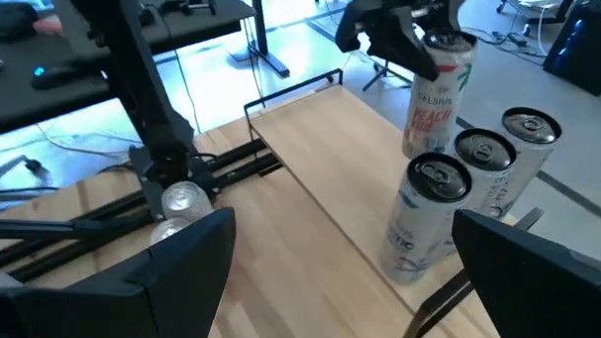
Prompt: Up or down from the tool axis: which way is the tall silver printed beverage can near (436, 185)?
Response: It's down.

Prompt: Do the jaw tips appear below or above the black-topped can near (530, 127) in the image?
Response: The jaw tips appear below the black-topped can near (530, 127) in the image.

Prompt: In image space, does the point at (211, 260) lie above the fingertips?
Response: No.

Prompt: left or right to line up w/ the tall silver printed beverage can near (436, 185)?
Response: Easy: right.

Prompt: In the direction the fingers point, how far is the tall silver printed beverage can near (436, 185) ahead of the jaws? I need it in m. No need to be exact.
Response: 0.14 m in the pointing direction.

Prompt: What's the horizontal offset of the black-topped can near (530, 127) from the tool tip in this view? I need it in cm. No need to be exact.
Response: That's 19 cm to the right.

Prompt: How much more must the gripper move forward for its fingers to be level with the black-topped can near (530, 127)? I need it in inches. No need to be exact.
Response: 8 in more.

